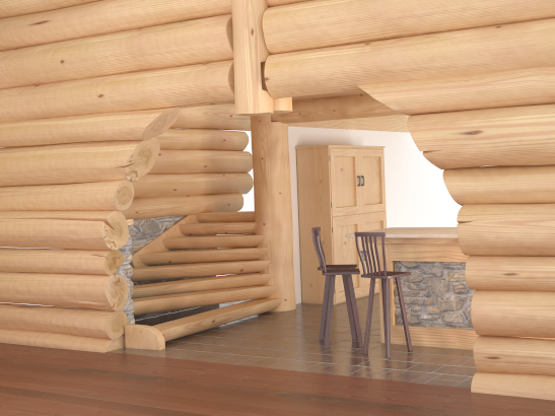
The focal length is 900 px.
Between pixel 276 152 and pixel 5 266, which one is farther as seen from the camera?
pixel 276 152

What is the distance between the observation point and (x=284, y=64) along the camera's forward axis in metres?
8.90

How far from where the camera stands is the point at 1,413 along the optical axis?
7796mm

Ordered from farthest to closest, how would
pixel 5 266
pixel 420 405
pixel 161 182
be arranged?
1. pixel 161 182
2. pixel 5 266
3. pixel 420 405

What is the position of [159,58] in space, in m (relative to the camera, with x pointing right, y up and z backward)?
(-1.29, 1.64, -9.86)

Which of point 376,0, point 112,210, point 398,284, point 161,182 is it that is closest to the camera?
point 376,0

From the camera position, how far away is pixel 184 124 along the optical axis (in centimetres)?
1346

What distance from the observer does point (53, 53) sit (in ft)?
35.1

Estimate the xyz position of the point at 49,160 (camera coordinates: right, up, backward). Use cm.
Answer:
(-276, 57, -1091)

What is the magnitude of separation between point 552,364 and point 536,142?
1.87m

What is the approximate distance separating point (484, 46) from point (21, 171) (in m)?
6.12

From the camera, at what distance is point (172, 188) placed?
520 inches

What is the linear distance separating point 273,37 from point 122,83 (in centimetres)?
208

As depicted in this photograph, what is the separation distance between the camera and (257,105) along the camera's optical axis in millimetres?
9063

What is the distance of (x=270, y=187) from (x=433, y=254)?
3.74 m

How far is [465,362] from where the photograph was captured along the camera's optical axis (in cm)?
907

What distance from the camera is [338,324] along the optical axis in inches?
463

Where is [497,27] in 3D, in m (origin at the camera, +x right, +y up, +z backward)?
(1.91, 1.56, -7.75)

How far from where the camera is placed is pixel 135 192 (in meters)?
12.6

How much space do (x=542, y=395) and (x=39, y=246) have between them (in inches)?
250

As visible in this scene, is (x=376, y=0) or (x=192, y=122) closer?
(x=376, y=0)

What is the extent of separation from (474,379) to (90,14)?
595cm

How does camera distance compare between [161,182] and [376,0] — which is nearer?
[376,0]
